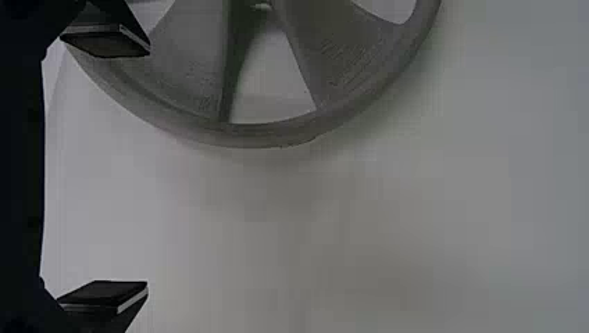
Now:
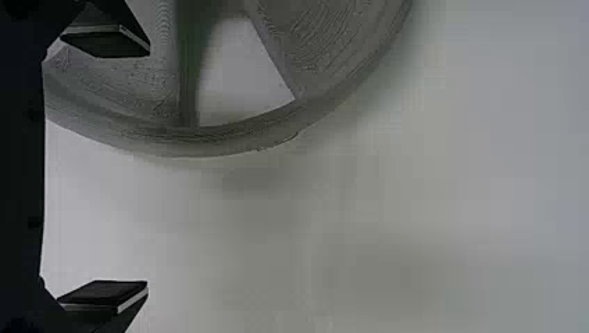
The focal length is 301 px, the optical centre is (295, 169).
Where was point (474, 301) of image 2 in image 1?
[449, 301]
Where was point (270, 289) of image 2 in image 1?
[275, 265]
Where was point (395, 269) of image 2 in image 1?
[383, 263]
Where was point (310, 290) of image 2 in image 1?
[309, 271]
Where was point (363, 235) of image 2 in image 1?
[360, 230]
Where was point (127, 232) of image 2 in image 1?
[163, 202]
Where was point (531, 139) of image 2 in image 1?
[520, 167]
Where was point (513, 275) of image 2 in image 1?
[487, 283]
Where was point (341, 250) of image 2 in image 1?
[339, 241]
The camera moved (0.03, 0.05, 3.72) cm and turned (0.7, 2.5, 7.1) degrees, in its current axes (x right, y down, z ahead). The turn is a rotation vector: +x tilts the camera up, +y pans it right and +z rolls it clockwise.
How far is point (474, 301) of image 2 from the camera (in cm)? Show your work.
Same point in image 1: (449, 301)
Lens distortion: small
With the camera's turn undone = (449, 301) rotated by (-0.7, -2.5, -7.1) degrees = (448, 283)
Shift in x = 448 − 474 = -26 px
Pixels from centre = 448 − 295 = 153 px
Depth = (focal length × move right − pixels from centre × move ahead) ÷ shift = (301 × 0.03 − 153 × 3.72) ÷ (-26) = (9.03 − 569.16) ÷ (-26) = -560.13 ÷ (-26) = 21.5 cm
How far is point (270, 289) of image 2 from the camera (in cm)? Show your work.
Same point in image 1: (275, 265)
Lens distortion: small
With the camera's turn undone = (275, 265) rotated by (-0.7, -2.5, -7.1) degrees = (274, 272)
Shift in y = 272 − 289 = -17 px
Pixels from centre = 272 − 169 = 103 px
Depth = (focal length × move down − pixels from centre × move ahead) ÷ shift = (301 × 0.05 − 103 × 3.72) ÷ (-17) = (15.05 − 383.16) ÷ (-17) = -368.11 ÷ (-17) = 21.7 cm
